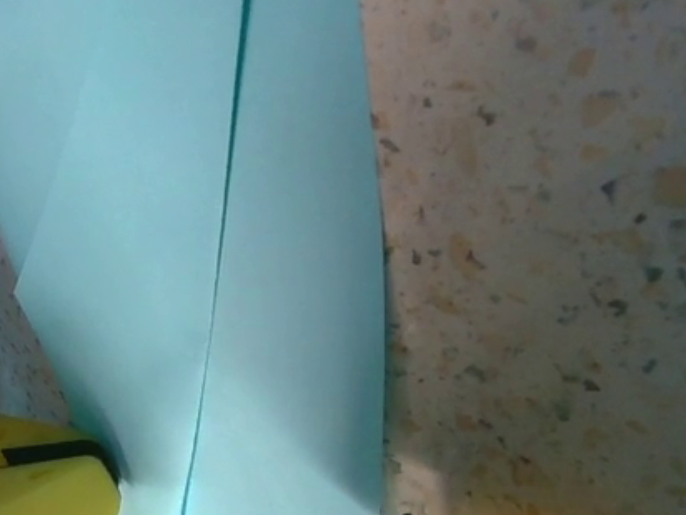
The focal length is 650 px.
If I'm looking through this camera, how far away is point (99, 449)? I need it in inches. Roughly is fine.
6 inches
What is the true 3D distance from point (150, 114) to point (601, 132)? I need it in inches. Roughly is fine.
3 inches
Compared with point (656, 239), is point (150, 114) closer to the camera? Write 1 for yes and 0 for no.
0
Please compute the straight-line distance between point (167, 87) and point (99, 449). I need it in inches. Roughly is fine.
4 inches
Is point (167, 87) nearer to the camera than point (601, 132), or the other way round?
Point (601, 132)
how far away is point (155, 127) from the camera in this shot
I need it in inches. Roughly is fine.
4 inches
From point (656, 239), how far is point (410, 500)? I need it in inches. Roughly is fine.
2 inches
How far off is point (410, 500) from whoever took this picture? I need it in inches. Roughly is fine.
4 inches
